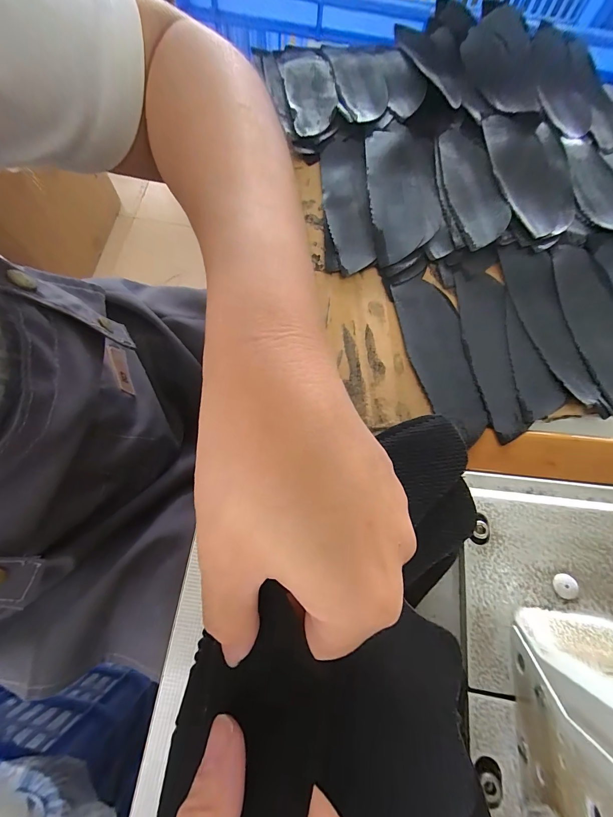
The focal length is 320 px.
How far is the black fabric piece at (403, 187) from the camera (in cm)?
27.0
